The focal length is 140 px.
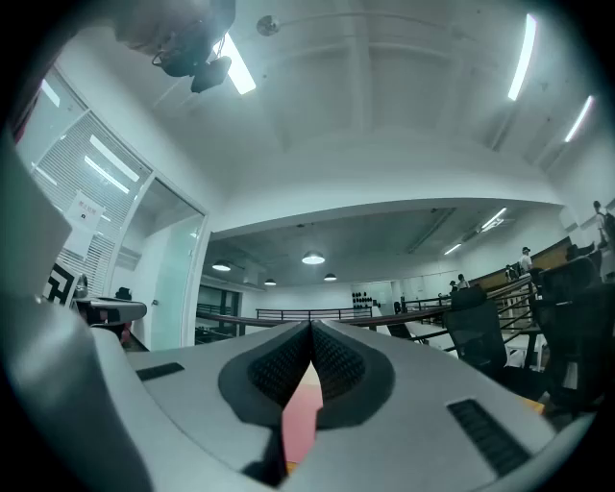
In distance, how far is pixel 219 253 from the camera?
14.598 feet

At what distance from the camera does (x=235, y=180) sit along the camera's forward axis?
8.082ft

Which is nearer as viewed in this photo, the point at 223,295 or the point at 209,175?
the point at 209,175

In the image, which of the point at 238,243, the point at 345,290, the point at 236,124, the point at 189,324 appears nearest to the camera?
the point at 189,324

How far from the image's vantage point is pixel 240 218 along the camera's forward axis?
2.069 metres

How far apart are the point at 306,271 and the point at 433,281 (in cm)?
533.4

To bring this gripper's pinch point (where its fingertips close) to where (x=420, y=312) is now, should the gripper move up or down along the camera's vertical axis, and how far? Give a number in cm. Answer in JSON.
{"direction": "down", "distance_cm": 55.6}

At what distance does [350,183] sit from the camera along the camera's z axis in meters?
1.816

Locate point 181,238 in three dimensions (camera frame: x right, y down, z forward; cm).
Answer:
(-175.5, -11.7, 155.5)

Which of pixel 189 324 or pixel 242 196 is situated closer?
pixel 189 324

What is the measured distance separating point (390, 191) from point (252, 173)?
2.325m

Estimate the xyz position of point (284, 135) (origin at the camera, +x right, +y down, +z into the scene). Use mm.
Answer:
(-462, -1923, 2111)

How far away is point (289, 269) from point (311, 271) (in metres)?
0.911

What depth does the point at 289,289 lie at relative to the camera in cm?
571.7

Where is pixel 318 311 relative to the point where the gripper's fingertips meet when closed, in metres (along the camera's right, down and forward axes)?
(0.273, 2.467, 5.275)

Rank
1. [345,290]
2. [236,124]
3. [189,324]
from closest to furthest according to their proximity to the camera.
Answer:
[189,324], [236,124], [345,290]

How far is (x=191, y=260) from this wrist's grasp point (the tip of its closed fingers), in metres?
2.134

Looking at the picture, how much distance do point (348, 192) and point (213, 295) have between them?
17.417 feet

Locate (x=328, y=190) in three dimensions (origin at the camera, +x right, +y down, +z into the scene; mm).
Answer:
(219, -758, 1851)

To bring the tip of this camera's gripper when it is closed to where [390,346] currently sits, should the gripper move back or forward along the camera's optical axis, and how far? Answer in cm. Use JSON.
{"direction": "back", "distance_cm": 4.7}

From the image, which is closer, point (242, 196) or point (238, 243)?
point (242, 196)

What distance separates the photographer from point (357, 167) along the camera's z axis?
188.2 centimetres

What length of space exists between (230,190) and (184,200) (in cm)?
100.6

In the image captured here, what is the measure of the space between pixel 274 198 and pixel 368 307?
5267 millimetres

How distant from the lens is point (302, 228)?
12.659ft

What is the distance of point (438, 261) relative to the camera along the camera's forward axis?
4.890m

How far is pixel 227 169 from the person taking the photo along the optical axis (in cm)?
240.4
